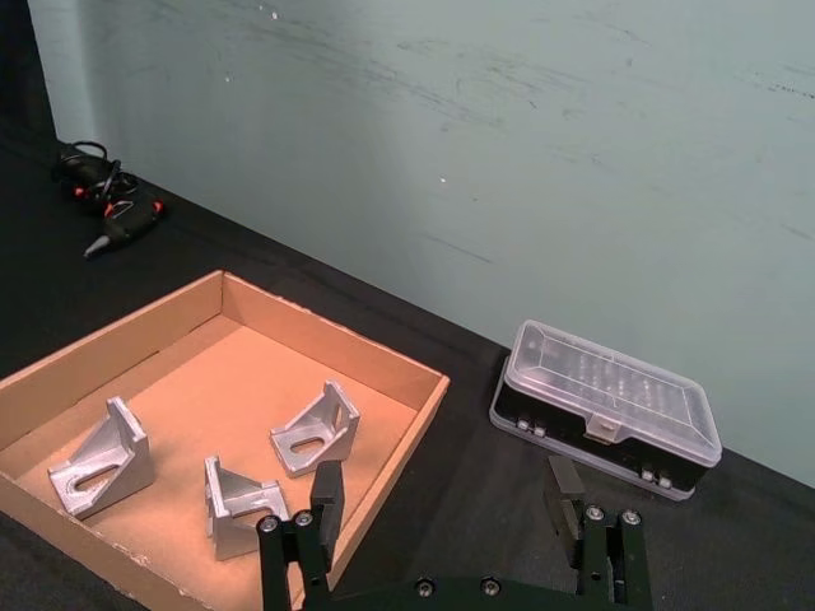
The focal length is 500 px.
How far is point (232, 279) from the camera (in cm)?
39.2
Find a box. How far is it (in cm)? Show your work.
Pixel: (592, 404)
Opposite edges: (504, 368), (719, 454)
Size in the image = √((719 − 504)² + (454 − 368)²) = 232 px
Physical size ≈ 15.5 cm
Distance = focal length × physical size / size in the image = 500 × 15.5 / 232 = 33.4 cm
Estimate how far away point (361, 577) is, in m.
0.259
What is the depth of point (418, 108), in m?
0.689
